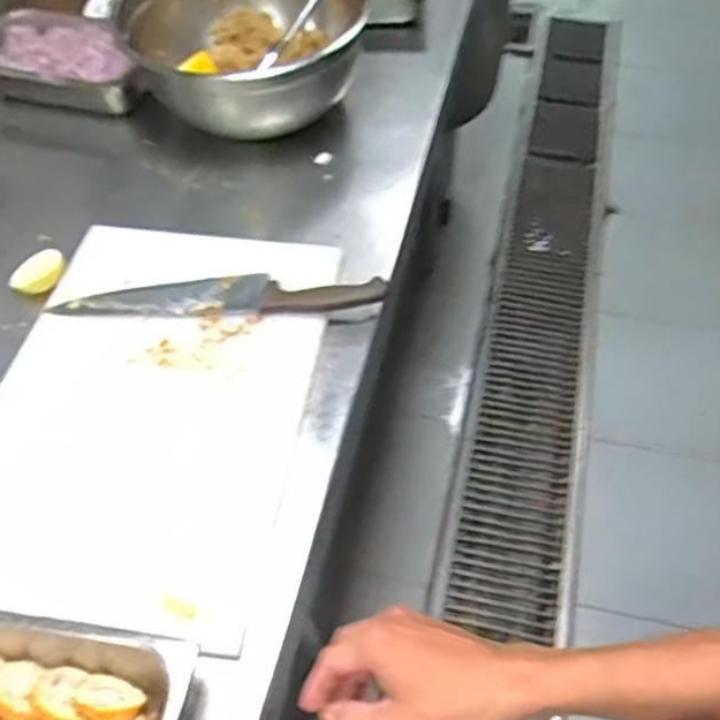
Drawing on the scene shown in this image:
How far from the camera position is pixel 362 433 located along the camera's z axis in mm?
1618

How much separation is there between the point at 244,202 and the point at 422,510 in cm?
91.7

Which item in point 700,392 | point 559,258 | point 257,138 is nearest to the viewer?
point 257,138

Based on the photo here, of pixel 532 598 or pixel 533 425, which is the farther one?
pixel 533 425

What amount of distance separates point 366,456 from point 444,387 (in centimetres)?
30.4

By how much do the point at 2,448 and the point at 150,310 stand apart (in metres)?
0.203

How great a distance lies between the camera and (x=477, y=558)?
1526mm

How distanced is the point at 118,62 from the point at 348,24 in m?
0.344

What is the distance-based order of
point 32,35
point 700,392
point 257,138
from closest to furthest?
1. point 257,138
2. point 32,35
3. point 700,392

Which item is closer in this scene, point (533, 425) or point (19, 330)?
point (19, 330)

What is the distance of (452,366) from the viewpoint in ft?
5.928

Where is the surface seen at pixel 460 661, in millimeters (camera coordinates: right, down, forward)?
(61, 184, 408)

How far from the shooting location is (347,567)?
1.391 m

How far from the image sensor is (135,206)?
925 mm

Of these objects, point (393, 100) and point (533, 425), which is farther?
point (533, 425)

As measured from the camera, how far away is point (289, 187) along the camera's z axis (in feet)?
3.048

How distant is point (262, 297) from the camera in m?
0.774

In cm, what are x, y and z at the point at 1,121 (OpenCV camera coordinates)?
(-56.1, -37.4, 113.3)

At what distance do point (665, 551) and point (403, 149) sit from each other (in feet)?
4.050

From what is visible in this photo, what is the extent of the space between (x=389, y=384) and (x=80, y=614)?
1.138 meters

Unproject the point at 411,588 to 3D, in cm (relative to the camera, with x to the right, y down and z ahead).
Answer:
(11.2, 49.1, 144.9)

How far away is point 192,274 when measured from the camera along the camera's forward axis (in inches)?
32.19

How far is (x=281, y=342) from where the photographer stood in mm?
741
